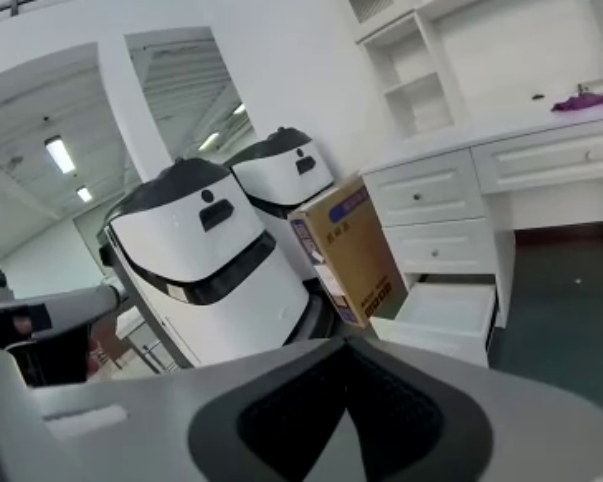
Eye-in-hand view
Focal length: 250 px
How far does the spot at pixel (560, 228) lie from the point of view of this shot, in centimetres? -> 83.0 centimeters
Estimate how far the spot at pixel (463, 33) lies from the spot at pixel (580, 141) in the physical scene. Answer in centimetres. -> 78.6 centimeters
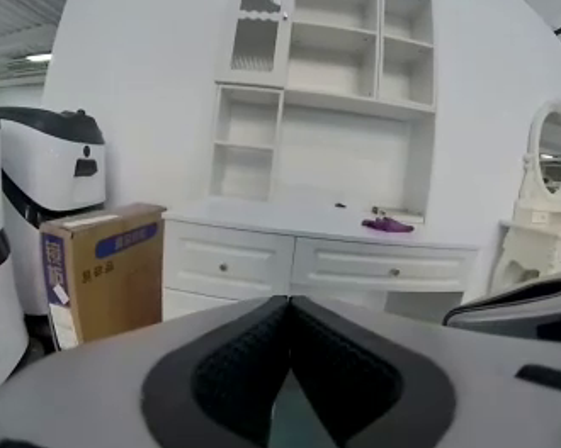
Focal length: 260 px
How far does the spot at pixel (300, 121) lie from the point of view of this shot, in centimetres? -> 120.0 centimeters
Estimate how far the spot at pixel (430, 117) lies from the spot at pixel (53, 243) in the physical scene. Answer in centimetres. -> 151.2 centimeters
